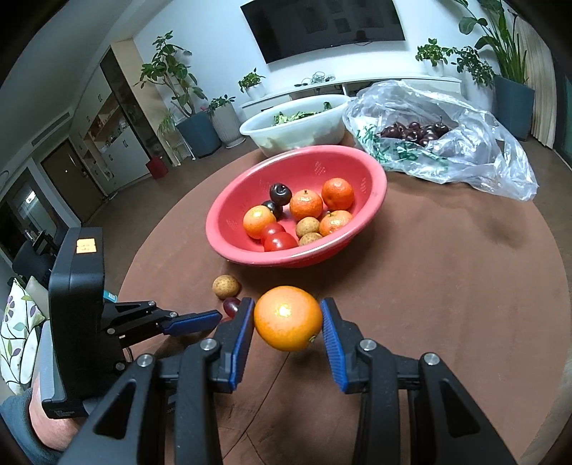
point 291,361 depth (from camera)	6.1 inches.
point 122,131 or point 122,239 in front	Point 122,239.
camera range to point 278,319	4.0 inches.
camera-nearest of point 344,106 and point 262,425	Point 262,425.
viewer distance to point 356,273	7.5 inches.
